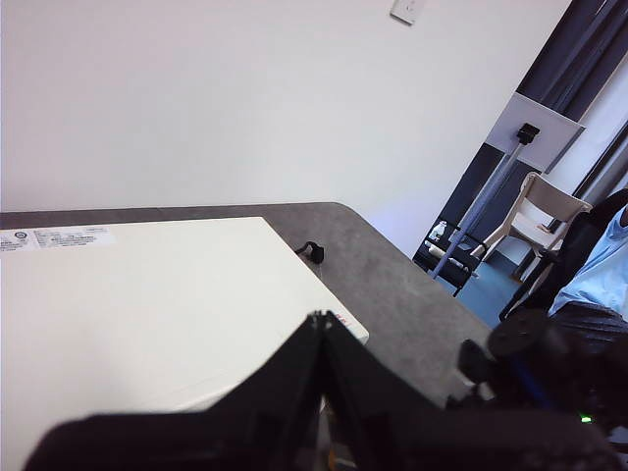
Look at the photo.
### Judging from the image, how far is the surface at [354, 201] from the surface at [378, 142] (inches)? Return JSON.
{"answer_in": 7.2}

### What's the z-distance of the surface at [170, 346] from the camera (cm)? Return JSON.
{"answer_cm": 32.6}

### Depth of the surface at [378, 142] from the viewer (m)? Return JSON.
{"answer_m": 1.150}

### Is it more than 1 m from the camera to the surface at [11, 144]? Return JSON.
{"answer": false}

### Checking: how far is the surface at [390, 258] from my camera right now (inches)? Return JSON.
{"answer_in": 41.2}

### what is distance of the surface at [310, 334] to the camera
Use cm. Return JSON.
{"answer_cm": 11.2}

